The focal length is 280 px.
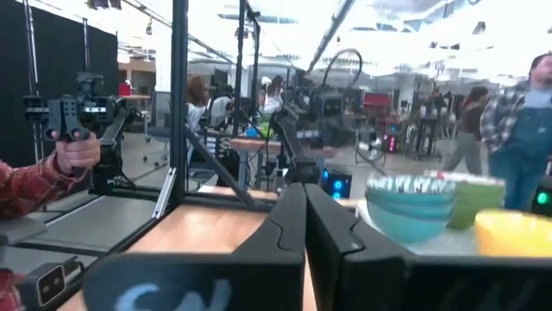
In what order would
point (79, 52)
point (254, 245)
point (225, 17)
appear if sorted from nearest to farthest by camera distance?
point (254, 245)
point (79, 52)
point (225, 17)

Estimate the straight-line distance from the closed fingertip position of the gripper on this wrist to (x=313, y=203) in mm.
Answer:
24

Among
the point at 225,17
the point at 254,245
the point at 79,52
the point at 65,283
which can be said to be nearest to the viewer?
the point at 254,245

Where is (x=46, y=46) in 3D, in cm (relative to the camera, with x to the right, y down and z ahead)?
(-168.7, -81.5, 205.4)

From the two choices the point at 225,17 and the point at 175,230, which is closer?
the point at 175,230

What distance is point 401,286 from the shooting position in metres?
0.039

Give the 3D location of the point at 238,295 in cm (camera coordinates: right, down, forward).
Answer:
(-0.5, 1.8, 3.6)

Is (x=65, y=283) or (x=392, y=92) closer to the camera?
(x=65, y=283)

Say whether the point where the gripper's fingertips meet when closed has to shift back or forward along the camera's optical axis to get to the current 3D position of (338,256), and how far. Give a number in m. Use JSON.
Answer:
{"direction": "back", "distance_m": 0.046}

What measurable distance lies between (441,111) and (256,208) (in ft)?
13.367

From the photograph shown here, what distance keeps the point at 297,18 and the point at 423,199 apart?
12.776 ft

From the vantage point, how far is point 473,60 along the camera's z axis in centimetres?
377.5

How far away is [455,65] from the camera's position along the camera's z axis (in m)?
3.863

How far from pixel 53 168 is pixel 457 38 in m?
4.708

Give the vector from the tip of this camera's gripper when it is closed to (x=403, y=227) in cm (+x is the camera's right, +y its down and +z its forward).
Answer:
(16.0, 7.6, 26.0)

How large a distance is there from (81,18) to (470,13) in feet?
14.851

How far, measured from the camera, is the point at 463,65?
12.555ft

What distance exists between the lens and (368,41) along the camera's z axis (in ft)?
13.295

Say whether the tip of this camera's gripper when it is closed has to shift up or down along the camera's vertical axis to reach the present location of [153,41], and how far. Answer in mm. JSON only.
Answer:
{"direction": "up", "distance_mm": 1570}

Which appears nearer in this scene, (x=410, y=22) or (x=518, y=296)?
(x=518, y=296)

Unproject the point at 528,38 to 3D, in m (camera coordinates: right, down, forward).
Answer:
(3.149, -1.459, 3.444)

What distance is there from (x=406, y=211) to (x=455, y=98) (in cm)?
440.4

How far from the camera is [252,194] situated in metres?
0.949

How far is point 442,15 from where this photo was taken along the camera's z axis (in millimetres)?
3836

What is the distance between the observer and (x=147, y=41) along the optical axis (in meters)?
3.729

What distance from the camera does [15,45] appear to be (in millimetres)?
1858

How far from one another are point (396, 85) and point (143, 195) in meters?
4.070
